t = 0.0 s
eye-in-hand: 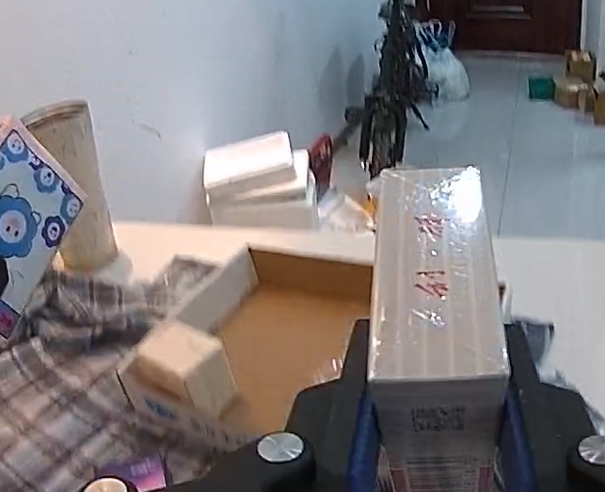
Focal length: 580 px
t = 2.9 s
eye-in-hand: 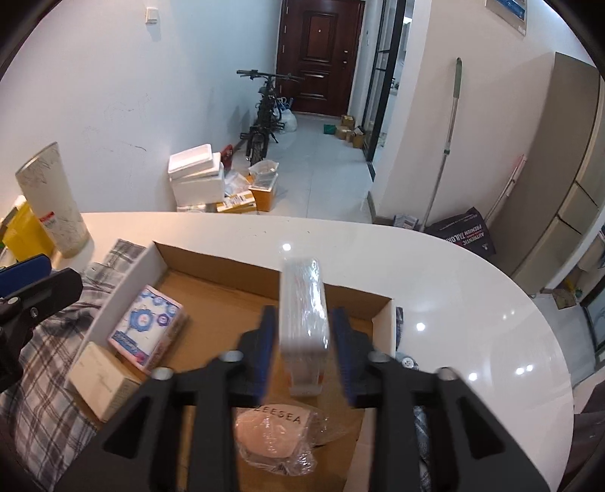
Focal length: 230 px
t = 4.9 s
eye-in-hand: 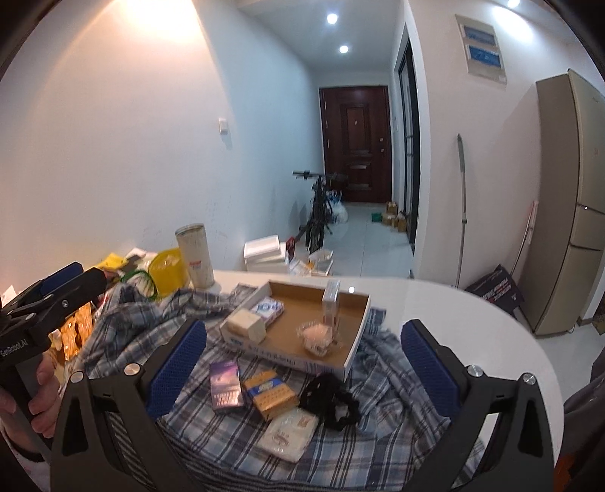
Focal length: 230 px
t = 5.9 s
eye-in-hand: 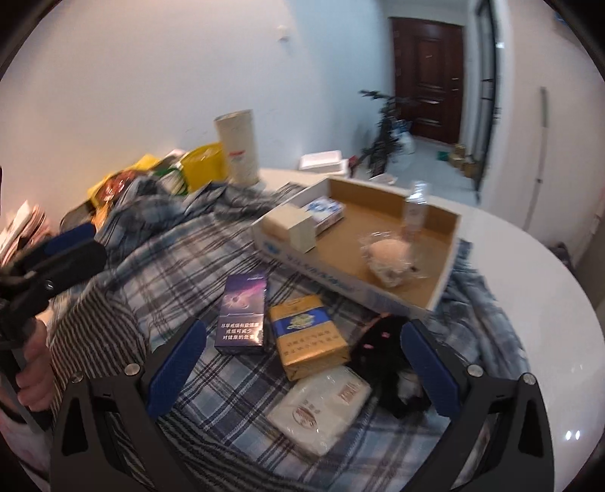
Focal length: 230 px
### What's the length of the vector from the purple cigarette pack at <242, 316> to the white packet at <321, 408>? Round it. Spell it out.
five inches

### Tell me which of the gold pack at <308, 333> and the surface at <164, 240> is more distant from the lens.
the surface at <164, 240>

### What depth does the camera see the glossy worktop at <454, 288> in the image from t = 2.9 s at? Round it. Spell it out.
ten inches

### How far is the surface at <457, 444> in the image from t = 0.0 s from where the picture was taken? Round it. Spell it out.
four inches

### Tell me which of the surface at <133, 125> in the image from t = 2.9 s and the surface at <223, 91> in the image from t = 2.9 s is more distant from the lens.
the surface at <223, 91> in the image from t = 2.9 s

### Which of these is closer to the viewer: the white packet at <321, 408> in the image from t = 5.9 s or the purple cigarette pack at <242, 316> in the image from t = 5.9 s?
the white packet

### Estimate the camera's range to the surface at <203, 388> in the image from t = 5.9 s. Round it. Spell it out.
seven inches

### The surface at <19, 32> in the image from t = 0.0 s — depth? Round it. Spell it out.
thirty-eight inches

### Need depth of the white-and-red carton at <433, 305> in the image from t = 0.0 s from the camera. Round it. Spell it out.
four inches

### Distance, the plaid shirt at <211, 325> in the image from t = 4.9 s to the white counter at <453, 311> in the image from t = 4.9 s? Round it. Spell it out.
twenty-one inches

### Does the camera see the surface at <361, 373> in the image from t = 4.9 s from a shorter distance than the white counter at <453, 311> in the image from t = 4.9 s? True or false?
true

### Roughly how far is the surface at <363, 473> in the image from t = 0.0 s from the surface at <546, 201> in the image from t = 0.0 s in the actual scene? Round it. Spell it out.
eighty-seven inches

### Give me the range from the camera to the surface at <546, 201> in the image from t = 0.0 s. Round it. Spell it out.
eighty-two inches

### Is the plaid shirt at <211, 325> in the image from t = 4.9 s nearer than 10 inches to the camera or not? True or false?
false

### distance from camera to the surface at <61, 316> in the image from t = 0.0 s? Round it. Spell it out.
twenty inches

